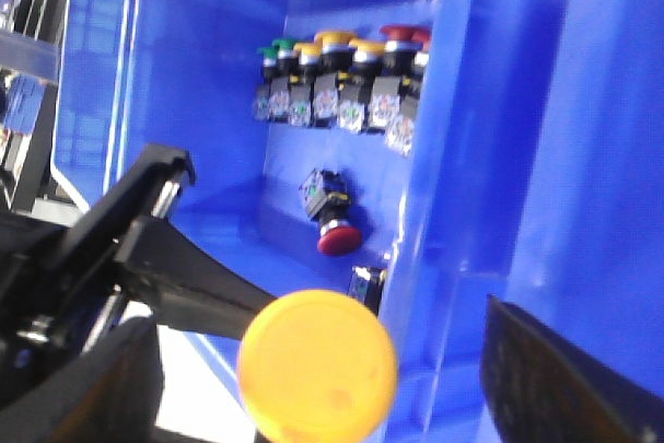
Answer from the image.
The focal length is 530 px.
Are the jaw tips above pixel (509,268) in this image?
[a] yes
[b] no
[b] no
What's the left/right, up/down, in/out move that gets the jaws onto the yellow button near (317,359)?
left: 0.1 cm, down: 0.8 cm, forward: 0.6 cm
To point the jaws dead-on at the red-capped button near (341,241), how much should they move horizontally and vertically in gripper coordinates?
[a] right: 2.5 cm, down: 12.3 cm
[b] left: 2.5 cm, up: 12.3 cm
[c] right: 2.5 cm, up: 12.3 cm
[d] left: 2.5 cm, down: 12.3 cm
[a] right: 2.5 cm, down: 12.3 cm
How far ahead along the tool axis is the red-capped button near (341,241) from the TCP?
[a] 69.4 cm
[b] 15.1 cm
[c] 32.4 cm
[c] 32.4 cm
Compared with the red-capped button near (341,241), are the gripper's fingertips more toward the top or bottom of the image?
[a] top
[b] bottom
[b] bottom
